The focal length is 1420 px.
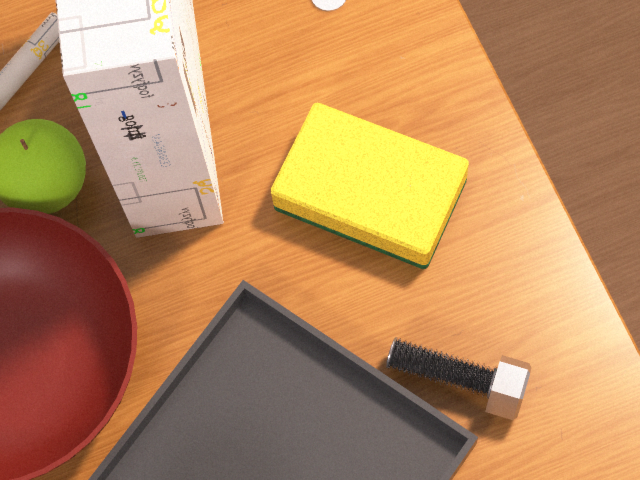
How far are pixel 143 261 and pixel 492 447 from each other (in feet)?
0.797

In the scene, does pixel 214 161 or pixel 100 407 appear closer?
pixel 100 407

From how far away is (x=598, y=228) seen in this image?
183.8cm

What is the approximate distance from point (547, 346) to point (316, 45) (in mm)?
251

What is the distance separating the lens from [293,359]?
85.3 centimetres

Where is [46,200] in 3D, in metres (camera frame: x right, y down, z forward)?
(-0.166, -0.024, 0.863)

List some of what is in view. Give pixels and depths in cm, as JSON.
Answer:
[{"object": "bolt", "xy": [492, 382], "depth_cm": 82.0}]

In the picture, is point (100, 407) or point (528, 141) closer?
point (100, 407)

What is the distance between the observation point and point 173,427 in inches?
33.12

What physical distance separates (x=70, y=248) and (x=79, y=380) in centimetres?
8.0

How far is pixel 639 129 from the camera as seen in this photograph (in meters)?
1.888

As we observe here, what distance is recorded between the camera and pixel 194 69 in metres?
0.844

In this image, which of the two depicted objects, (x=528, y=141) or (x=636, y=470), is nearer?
(x=636, y=470)

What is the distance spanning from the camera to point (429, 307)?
864 millimetres

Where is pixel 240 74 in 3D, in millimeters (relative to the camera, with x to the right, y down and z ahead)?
(-52, -108, 930)

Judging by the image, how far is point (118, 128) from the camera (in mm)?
752

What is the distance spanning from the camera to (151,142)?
77.3cm

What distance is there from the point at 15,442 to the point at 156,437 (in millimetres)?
83
